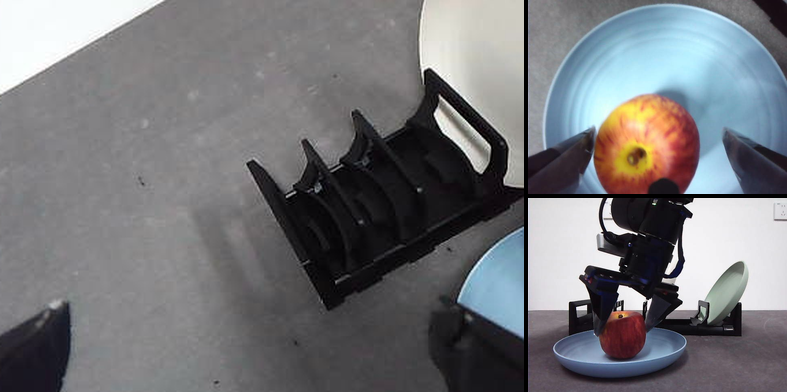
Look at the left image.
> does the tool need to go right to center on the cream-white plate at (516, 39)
Yes.
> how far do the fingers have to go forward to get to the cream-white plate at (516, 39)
The remaining forward travel before the fingers are even with the cream-white plate at (516, 39) is 378 millimetres.
